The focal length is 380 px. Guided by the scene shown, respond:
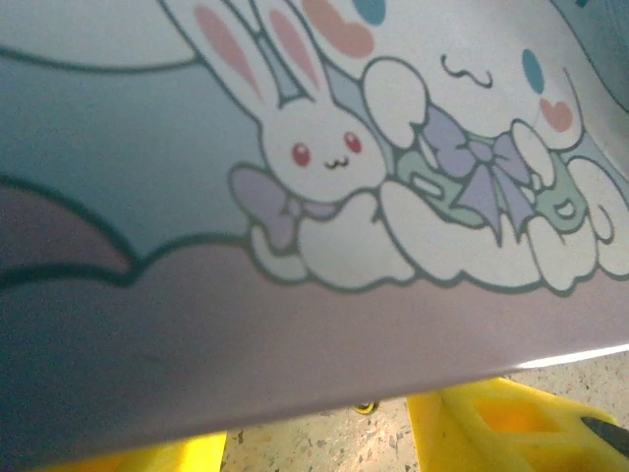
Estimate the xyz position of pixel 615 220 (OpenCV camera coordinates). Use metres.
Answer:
(0.049, -0.002, 0.061)

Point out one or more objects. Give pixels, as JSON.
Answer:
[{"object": "tin", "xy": [295, 246]}]

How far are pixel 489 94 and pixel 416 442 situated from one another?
0.074 metres

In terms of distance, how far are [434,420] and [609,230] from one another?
0.045 m

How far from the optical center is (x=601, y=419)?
0.205ft

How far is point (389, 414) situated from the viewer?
0.118 meters

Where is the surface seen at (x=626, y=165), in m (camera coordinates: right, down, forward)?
(0.056, -0.013, 0.068)

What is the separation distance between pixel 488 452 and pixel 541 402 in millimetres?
20

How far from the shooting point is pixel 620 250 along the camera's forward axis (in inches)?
2.36

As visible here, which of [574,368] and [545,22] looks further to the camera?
[574,368]

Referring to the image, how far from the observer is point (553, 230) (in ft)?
0.173

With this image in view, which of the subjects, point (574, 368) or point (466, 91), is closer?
point (466, 91)

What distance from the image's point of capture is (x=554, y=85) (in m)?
0.063

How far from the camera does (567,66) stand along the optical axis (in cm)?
6.7

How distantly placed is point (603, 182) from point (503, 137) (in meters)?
0.025

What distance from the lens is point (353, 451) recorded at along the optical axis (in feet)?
0.359

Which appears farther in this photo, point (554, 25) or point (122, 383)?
point (554, 25)

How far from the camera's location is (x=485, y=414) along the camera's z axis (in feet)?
0.227
